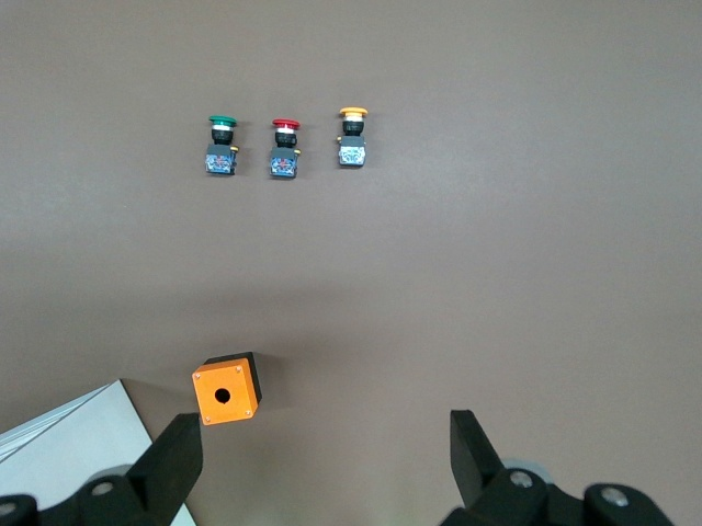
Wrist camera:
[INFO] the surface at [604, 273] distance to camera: 632 millimeters.
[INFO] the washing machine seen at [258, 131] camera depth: Washing machine not visible.
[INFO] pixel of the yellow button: [352, 136]
